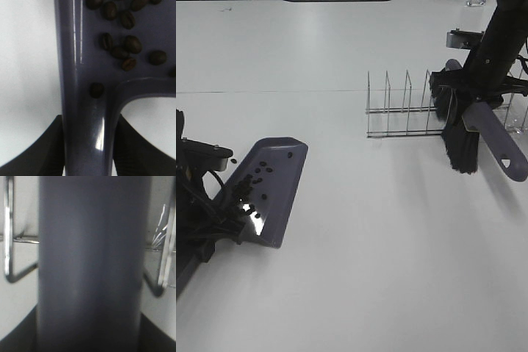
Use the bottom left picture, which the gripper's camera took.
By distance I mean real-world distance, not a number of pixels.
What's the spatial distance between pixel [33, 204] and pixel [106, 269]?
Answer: 0.11 metres.
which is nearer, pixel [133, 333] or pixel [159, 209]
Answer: Pixel [133, 333].
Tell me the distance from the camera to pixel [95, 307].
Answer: 0.08 metres.
